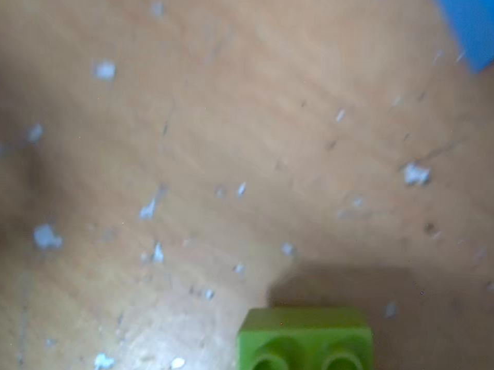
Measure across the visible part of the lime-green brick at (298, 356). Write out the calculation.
Actual size ≈ 3.0 cm
Edges: (237, 358), (374, 355)
Size in the image = √((374 − 237)² + (358 − 355)²) = 137 px
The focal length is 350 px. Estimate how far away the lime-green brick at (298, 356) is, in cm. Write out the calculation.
Distance = focal length × actual size ÷ size in the image = 350 × 3.0 ÷ 137 = 7.7 cm
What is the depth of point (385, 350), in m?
0.10
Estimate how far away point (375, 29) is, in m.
0.11
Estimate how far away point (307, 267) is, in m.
0.11
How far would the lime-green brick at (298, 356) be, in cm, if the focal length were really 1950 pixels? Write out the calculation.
Distance = focal length × actual size ÷ size in the image = 1950 × 3.0 ÷ 137 = 42.7 cm
